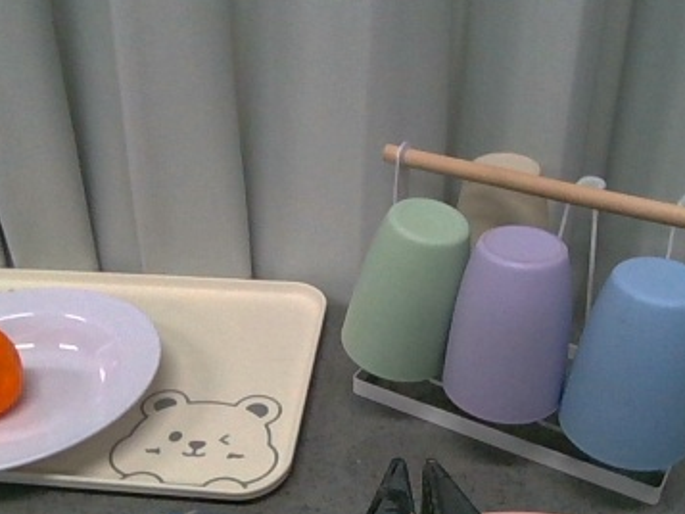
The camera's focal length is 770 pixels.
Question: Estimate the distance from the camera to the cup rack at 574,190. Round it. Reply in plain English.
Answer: Approximately 50 cm.

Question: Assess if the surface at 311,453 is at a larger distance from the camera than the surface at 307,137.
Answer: No

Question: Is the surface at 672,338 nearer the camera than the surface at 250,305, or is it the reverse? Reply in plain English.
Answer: The surface at 672,338.

